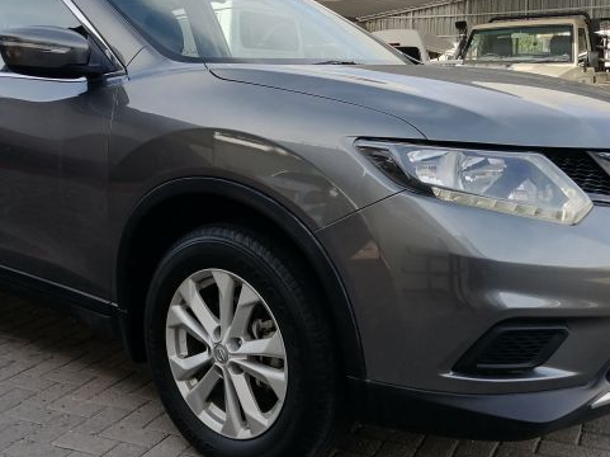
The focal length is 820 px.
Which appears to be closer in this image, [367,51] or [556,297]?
[556,297]

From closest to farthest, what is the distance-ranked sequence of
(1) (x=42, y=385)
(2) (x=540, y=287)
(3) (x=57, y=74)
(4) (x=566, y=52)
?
(2) (x=540, y=287), (3) (x=57, y=74), (1) (x=42, y=385), (4) (x=566, y=52)

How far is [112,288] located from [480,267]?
1.37 metres

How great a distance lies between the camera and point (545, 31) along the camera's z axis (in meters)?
11.5

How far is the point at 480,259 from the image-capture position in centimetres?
210

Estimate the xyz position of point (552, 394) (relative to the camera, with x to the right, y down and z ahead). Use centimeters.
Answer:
(65, 44, 220)

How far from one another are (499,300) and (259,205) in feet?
2.37

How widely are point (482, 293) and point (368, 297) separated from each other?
0.30 metres

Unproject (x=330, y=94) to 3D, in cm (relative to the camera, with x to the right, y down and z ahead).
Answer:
(7, -39, 237)

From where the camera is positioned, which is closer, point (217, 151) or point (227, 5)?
point (217, 151)

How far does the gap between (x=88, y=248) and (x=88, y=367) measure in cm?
93

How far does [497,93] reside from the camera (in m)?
2.48

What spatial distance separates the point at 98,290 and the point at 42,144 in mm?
582

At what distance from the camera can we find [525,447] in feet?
9.54

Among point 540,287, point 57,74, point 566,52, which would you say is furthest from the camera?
point 566,52

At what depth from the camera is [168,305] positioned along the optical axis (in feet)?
8.83

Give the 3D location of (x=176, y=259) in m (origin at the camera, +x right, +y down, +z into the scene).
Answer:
(-0.41, 0.10, 2.61)

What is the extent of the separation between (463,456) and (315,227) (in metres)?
1.09

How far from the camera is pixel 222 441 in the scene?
264cm

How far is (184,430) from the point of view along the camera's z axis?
2748 mm

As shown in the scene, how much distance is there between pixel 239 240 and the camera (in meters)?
2.45

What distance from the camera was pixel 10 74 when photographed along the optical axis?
124 inches

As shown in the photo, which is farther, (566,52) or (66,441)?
(566,52)
